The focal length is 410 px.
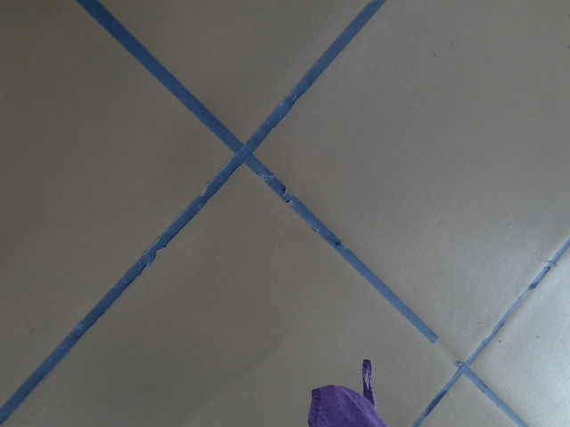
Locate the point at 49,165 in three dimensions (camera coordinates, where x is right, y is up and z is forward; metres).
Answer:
(-0.160, 0.035, 0.281)

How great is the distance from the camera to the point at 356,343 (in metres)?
0.43

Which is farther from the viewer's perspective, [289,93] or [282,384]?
[282,384]

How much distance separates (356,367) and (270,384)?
0.10 meters

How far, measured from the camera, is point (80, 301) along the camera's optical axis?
0.31m

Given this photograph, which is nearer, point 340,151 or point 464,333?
point 340,151

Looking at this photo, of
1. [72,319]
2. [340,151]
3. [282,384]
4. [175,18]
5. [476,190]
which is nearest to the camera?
[175,18]

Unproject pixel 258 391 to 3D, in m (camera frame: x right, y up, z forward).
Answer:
(-0.026, -0.171, 0.401)

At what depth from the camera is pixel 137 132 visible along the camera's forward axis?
29.7 centimetres

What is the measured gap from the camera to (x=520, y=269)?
1.656ft

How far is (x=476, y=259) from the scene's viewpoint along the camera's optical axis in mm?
469

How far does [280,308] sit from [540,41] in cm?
37.5

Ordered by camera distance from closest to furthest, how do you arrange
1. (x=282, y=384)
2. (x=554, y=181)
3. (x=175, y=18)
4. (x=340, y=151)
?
(x=175, y=18)
(x=340, y=151)
(x=282, y=384)
(x=554, y=181)

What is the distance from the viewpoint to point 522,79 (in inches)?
16.69

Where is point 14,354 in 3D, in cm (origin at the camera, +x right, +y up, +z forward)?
(-20.1, -10.3, 30.5)

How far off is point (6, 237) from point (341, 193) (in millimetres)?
262

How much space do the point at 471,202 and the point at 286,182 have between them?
218 mm

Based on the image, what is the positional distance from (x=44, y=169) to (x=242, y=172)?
14.0 cm

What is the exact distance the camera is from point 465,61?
39.1 centimetres

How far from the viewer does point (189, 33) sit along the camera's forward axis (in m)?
0.29

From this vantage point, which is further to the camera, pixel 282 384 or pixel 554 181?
pixel 554 181

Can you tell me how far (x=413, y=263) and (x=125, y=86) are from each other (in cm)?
31.9

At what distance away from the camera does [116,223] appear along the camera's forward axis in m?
0.31
